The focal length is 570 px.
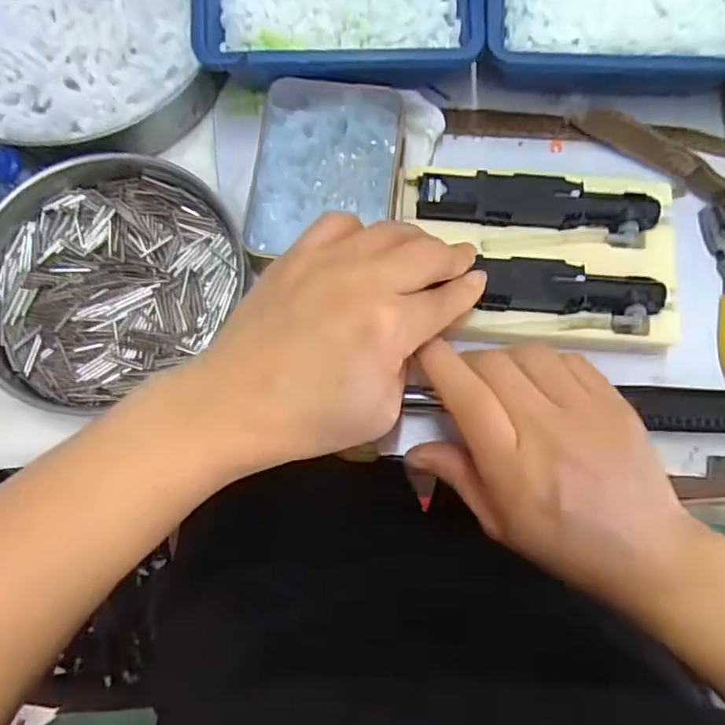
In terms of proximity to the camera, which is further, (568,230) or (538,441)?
(568,230)

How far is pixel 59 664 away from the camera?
0.567m

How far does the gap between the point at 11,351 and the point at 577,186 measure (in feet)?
0.969

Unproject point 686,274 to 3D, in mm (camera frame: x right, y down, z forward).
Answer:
(177, -48, 310)

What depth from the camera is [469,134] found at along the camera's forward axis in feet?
1.081

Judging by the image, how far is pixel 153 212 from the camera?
0.305 m

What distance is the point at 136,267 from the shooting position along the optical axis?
29.8 cm

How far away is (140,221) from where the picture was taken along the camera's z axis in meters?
0.304

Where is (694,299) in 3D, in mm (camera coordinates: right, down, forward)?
(179, -34, 306)

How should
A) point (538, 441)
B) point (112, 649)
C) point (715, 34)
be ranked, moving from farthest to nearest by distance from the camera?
point (112, 649), point (715, 34), point (538, 441)

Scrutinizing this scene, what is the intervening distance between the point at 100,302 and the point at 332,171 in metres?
0.144

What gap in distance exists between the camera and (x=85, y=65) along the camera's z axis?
311 mm

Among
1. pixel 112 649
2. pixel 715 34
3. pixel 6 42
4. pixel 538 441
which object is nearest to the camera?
pixel 538 441

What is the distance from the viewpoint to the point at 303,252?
0.230 metres

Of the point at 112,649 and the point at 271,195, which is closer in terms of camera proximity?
the point at 271,195

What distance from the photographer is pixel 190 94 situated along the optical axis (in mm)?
316

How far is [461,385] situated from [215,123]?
21.7cm

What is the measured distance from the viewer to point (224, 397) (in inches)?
8.14

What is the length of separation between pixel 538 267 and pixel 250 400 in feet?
0.498

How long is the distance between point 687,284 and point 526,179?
0.357ft

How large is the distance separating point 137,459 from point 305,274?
0.092 metres

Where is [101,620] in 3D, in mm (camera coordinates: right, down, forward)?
(-271, 267, 590)

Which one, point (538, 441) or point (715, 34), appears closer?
point (538, 441)
